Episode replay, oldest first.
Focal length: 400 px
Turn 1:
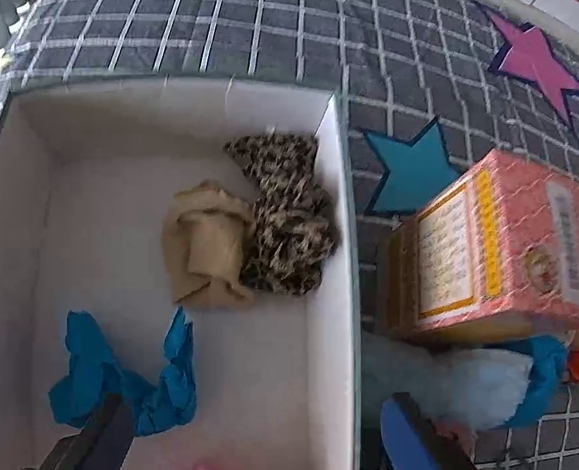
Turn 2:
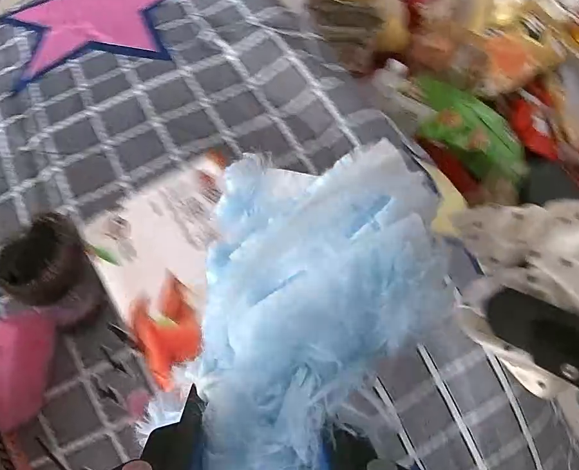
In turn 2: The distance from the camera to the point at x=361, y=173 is 9.4 cm.
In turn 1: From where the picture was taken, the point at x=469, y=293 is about 17.3 cm away.
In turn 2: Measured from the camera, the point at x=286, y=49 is 31.1 cm away.
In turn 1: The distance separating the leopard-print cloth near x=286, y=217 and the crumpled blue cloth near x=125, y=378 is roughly 12.7 cm.
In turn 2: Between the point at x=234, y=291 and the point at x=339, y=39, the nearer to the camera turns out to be the point at x=234, y=291.
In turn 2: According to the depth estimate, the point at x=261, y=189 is 10.4 cm from the camera.
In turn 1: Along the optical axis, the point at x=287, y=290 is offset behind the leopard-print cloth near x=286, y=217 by 3.7 cm.
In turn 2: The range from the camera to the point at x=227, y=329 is 9.3 cm.
